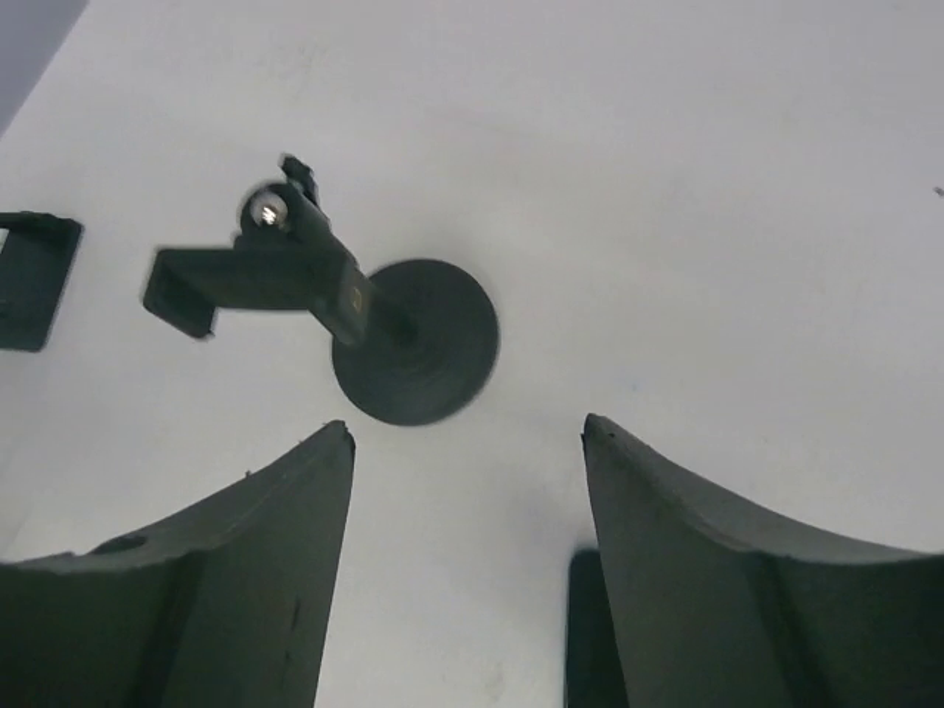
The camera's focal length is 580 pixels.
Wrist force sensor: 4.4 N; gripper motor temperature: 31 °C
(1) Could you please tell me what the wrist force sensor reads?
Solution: The wrist force sensor reads 4.4 N.
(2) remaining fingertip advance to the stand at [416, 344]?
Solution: Estimated 0.159 m.
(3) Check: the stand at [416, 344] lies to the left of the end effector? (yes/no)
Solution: Yes
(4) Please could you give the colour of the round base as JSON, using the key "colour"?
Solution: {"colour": "black"}
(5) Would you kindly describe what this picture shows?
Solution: A dark holder with a round base, a bracket and a shiny metal knob stands on a pale surface, with two gripper fingers in the foreground and parts of other dark objects at the edges.
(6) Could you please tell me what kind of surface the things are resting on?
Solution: A plain, whitish flat surface
